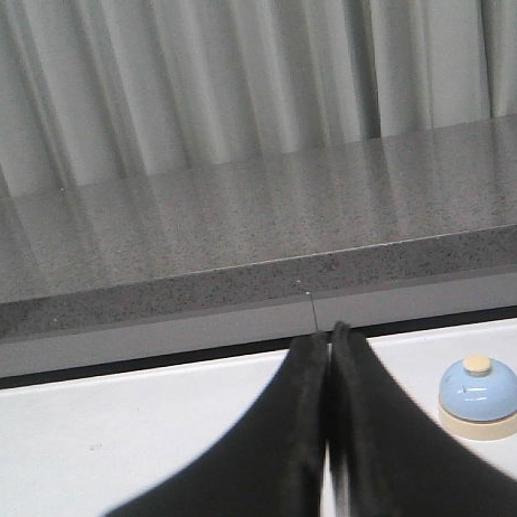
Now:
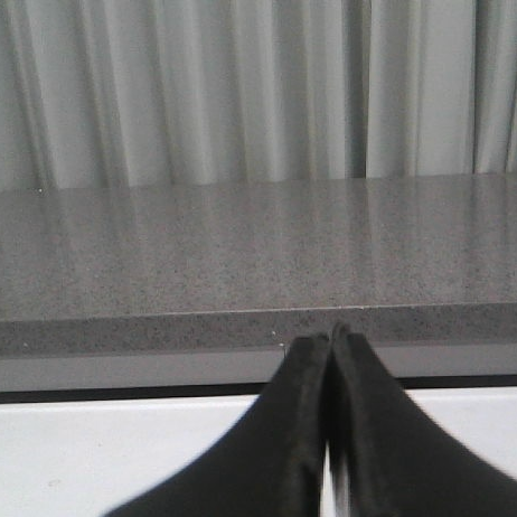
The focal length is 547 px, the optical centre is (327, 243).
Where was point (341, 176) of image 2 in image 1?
[356, 139]
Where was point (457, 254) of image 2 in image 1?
[480, 188]
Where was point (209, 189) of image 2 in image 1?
[225, 167]
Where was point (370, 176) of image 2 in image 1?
[385, 135]
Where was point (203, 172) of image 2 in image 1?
[217, 154]
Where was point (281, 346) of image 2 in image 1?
[307, 296]
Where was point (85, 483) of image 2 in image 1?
[126, 443]
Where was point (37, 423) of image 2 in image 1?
[76, 395]
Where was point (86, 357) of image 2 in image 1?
[116, 326]
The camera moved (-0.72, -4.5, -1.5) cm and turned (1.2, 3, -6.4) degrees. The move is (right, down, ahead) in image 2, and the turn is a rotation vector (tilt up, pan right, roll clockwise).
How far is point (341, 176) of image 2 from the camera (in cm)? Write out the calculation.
Same point in image 1: (356, 139)
Lens distortion: small
Without the rotation = (356, 139) rotated by (-1.2, -3, 6.4) degrees = (338, 153)
Shift in y = 153 - 176 = -23 px
Pixels from centre = 153 - 243 = -90 px
Depth = (focal length × move down - pixels from centre × move ahead) / shift = (547 × (-4.5) - (-90) × (-1.5)) / (-23) = (-2461.5 - 135) / (-23) = -2596.5 / (-23) = 112.9 cm
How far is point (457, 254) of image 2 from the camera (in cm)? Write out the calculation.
Same point in image 1: (480, 188)
Lens distortion: small
Without the rotation = (480, 188) rotated by (-1.2, -3, 6.4) degrees = (454, 216)
Shift in y = 216 - 254 = -38 px
Pixels from centre = 216 - 243 = -27 px
Depth = (focal length × move down - pixels from centre × move ahead) / shift = (547 × (-4.5) - (-27) × (-1.5)) / (-38) = (-2461.5 - 40.5) / (-38) = -2502 / (-38) = 65.8 cm
